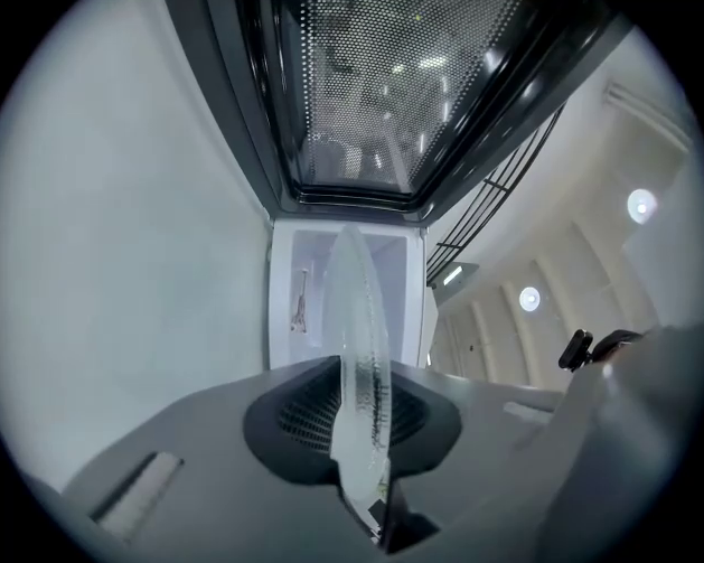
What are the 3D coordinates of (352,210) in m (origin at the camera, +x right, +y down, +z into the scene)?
(0.000, -0.091, 0.209)

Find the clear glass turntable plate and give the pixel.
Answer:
(356, 330)

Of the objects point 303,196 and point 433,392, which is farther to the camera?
point 303,196

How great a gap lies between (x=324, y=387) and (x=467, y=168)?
0.20 m

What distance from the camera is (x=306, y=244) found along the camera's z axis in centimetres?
27.6

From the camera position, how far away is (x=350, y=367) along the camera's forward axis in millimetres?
100

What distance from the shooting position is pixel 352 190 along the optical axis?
0.19 meters

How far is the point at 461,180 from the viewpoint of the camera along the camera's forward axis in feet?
0.43

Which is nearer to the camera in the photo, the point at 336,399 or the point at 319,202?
the point at 336,399

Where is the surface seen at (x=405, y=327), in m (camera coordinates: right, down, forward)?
(0.084, 0.072, 0.253)

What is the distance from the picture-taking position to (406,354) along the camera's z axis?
0.25 meters

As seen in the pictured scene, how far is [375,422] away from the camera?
82mm

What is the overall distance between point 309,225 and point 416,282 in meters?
0.18

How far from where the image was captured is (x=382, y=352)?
95 millimetres

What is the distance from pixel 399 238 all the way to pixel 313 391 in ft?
0.79

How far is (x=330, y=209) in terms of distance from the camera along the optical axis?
0.21 m

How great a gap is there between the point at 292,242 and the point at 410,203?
0.562 ft
